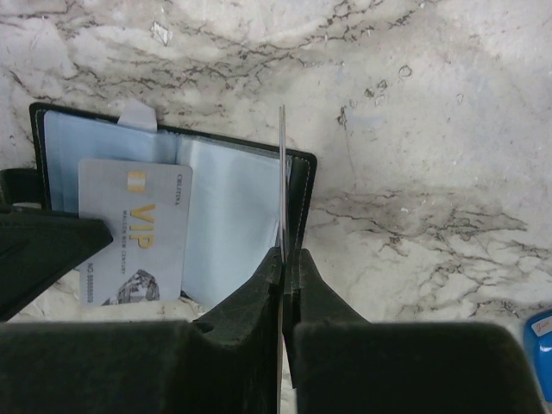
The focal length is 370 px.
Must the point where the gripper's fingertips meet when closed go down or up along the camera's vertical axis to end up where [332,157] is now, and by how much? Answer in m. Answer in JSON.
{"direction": "up", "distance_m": 0.045}

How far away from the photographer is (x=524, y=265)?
0.188m

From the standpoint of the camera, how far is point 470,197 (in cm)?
18.3

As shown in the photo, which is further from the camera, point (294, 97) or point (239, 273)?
point (239, 273)

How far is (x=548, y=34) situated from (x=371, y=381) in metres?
0.188

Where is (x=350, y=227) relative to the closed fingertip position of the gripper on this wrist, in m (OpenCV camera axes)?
(0.036, -0.008, 0.053)

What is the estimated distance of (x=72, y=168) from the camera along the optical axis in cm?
21.2

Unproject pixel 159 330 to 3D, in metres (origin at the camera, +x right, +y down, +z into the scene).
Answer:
(-0.010, 0.011, 0.035)

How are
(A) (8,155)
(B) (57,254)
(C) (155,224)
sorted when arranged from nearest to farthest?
(B) (57,254), (C) (155,224), (A) (8,155)

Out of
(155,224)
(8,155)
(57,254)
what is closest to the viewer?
(57,254)

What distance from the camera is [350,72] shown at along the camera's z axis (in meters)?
0.176

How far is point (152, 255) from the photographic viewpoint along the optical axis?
0.220 metres

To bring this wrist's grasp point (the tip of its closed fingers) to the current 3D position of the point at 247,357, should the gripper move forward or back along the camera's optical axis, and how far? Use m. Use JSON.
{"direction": "back", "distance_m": 0.098}

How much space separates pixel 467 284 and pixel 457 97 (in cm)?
10.1

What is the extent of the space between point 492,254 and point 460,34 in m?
0.112

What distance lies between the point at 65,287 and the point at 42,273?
82mm

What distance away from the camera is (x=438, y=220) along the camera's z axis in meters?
0.190

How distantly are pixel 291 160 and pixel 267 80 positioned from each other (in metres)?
0.042

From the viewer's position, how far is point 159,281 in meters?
0.228

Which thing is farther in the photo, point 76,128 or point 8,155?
point 8,155

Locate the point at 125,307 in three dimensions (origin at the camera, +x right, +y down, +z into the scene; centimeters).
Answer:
(-10.0, 6.7, 25.7)

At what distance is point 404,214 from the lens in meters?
0.193

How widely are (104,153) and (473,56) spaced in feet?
0.611

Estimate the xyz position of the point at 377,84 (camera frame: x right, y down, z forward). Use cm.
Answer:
(4.9, -5.8, 17.5)

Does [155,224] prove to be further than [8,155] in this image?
No

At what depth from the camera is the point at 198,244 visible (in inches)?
8.77

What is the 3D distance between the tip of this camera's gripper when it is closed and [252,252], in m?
0.070
